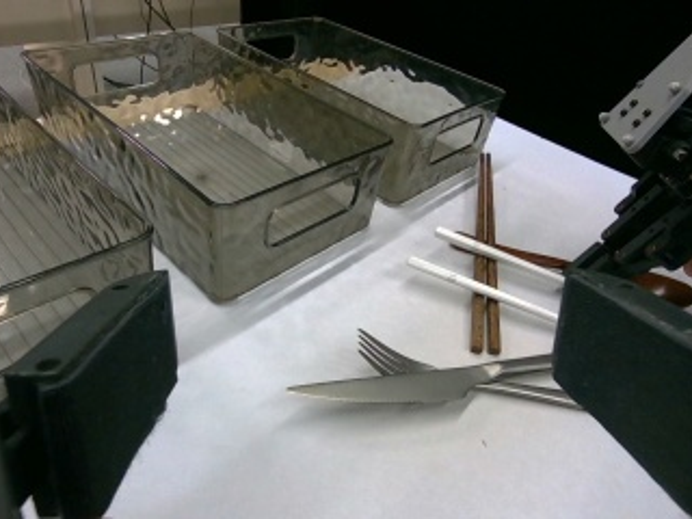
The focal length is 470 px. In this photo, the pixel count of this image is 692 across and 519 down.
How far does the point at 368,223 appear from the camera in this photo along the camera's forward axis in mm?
377

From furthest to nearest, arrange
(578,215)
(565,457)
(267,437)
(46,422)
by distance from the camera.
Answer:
(578,215), (565,457), (267,437), (46,422)

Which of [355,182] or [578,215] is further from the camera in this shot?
[578,215]

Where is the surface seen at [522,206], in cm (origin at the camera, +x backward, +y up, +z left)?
(-44.7, 5.0, -16.5)

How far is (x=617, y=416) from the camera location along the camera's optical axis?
0.269 feet

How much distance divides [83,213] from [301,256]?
0.461 feet

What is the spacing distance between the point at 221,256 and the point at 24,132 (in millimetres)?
168

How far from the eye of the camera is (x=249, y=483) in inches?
8.40

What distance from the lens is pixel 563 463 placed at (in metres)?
0.250

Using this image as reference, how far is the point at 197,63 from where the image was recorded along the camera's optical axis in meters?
0.459

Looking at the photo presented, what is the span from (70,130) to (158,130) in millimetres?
99

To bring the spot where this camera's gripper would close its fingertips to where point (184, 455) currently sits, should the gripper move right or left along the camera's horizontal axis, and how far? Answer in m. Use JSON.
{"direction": "left", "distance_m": 0.081}

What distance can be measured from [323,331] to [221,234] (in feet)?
0.284

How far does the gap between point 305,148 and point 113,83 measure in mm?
191

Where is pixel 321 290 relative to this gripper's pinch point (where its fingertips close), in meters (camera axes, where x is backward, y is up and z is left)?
(-0.203, -0.013, 0.022)

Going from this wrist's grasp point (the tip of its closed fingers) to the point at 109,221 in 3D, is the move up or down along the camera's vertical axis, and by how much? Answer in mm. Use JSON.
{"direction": "up", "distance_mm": 29}

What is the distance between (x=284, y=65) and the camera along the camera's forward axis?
0.416 m

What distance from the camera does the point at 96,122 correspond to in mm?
308

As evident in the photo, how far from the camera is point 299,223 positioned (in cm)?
36.5

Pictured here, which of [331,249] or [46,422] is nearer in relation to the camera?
[46,422]

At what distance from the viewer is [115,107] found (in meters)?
0.431

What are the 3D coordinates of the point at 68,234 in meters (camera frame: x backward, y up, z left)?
(-0.311, 0.017, 0.189)

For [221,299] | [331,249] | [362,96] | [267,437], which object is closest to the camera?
[267,437]

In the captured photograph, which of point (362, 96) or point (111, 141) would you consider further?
point (362, 96)

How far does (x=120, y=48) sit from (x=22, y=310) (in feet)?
1.016

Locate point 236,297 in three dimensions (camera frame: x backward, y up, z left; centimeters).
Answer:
(-29.7, -2.4, 7.0)

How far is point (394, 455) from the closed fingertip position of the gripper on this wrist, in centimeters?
15.5
